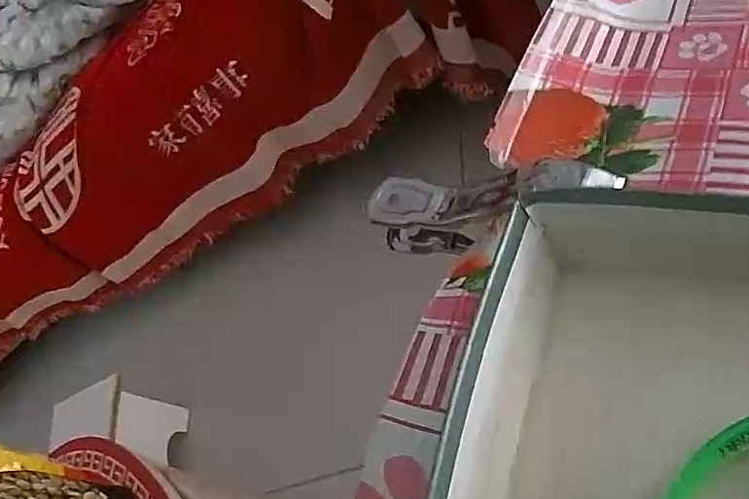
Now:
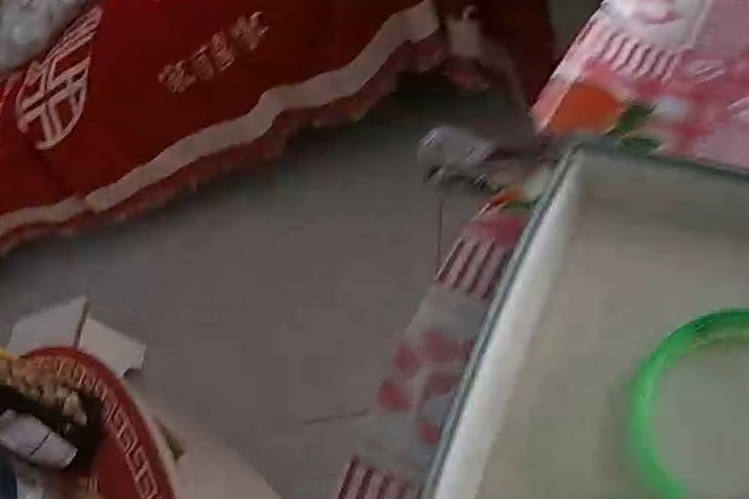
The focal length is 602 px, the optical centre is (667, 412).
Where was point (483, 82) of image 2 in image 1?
[485, 87]
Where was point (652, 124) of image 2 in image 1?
[644, 131]
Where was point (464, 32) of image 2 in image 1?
[453, 39]
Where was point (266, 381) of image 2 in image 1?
[311, 431]
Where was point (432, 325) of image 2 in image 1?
[395, 454]
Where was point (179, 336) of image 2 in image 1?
[219, 394]
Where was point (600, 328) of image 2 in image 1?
[599, 445]
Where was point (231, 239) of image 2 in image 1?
[256, 289]
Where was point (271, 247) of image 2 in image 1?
[297, 291]
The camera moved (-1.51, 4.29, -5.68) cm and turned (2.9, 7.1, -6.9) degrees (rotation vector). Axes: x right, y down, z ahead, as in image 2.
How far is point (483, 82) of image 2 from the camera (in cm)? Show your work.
Same point in image 1: (485, 87)
Lens distortion: too large to triangulate
Depth ≈ 79.8 cm
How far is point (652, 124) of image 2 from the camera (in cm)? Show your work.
Same point in image 1: (644, 131)
Lens distortion: too large to triangulate
Depth ≈ 25.5 cm
